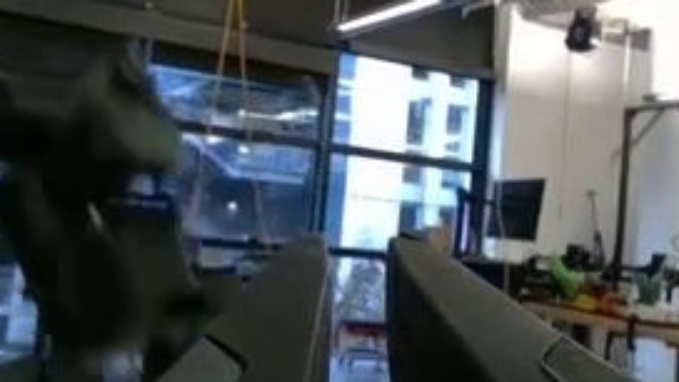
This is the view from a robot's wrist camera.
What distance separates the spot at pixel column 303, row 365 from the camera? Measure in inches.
About 2.8 in
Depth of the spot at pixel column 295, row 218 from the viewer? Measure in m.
About 5.001 m
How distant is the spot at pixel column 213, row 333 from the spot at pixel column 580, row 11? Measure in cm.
About 548.9 cm
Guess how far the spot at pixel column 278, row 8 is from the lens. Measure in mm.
About 4873 mm
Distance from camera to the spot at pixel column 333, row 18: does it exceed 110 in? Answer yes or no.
Yes
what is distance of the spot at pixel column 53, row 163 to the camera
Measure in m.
About 0.465 m
